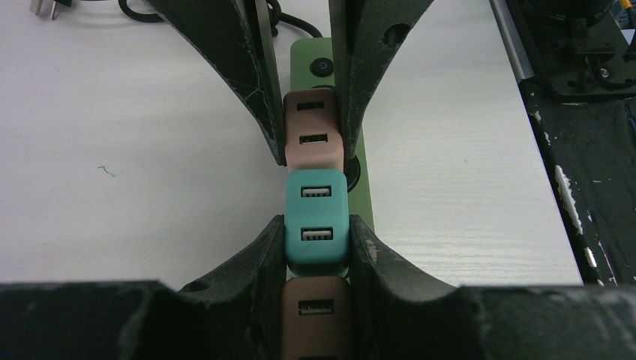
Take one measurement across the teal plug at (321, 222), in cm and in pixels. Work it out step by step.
Actual span ≈ 2.5 cm
Edges: (284, 222), (349, 222)
Apparent span = 349 − 284 = 65 px
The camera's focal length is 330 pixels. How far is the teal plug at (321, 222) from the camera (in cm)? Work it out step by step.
Distance from the camera = focal length × actual span / apparent span = 330 × 2.5 / 65 = 12.7 cm
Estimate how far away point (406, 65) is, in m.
0.261
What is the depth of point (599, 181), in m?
0.208
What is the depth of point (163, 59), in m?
0.279
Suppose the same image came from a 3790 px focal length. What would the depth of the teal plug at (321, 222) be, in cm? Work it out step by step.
Distance from the camera = focal length × actual span / apparent span = 3790 × 2.5 / 65 = 145.8 cm
